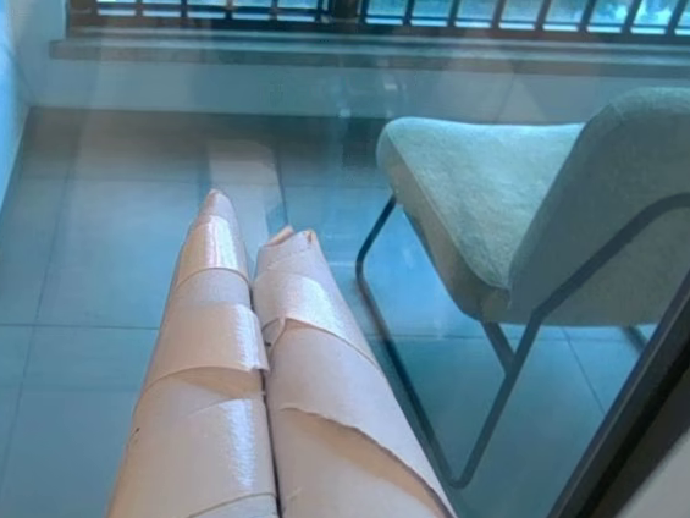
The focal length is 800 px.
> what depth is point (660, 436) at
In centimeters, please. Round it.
Roughly 90 cm from the viewpoint.
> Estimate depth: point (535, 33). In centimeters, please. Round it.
Around 64 cm.
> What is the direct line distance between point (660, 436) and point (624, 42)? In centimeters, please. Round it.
About 45 cm apart.
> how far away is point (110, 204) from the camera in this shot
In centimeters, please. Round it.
Around 68 cm.
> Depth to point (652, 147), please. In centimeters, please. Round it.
The camera is 71 cm from point (652, 147).
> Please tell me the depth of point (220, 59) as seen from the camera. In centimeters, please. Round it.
I'd estimate 62 cm.
